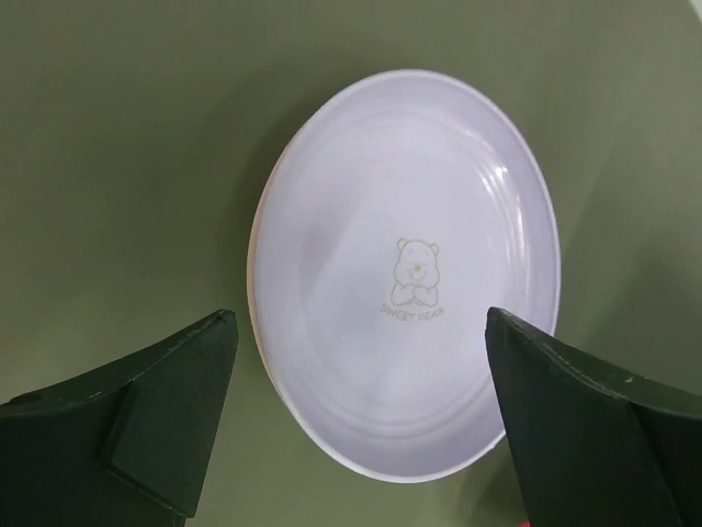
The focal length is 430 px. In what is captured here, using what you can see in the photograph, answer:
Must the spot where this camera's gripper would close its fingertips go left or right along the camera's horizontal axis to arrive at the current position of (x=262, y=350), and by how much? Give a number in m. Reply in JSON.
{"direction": "left", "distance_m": 0.040}

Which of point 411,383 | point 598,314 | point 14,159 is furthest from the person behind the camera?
point 598,314

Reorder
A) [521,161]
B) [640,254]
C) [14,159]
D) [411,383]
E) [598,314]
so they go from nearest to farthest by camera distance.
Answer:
[14,159] → [411,383] → [521,161] → [598,314] → [640,254]

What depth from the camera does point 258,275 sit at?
179mm

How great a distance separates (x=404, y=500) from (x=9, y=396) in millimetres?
204

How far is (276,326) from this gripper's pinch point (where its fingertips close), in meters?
0.056

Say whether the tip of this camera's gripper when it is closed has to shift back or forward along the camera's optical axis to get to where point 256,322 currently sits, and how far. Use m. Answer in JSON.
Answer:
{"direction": "forward", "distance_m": 0.028}

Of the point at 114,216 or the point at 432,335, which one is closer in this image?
the point at 114,216

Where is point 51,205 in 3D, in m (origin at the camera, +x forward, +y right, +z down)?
(0.177, -0.128, -0.024)

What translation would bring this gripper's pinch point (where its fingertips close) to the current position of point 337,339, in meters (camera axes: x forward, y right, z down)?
(0.063, -0.011, 0.018)

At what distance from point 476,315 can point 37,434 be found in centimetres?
22.9

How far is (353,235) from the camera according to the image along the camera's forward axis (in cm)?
22.1

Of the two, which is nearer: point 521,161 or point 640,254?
point 521,161

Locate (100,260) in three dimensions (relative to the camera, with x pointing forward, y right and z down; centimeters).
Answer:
(18.5, -11.2, -0.2)

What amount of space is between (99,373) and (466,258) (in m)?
0.205

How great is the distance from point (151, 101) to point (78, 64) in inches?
1.21

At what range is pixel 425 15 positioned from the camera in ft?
0.845

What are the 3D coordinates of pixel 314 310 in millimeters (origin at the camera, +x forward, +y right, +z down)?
(208, -21, 22)

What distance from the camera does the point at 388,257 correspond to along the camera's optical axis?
0.231 meters

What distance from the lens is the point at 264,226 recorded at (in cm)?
18.1

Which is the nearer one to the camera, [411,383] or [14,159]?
[14,159]

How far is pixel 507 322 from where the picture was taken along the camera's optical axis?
0.127m

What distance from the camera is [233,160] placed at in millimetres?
209

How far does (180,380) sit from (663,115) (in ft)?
1.440

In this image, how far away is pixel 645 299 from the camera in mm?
362

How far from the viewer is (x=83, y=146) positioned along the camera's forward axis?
7.16 inches

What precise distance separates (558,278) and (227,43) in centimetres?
23.3
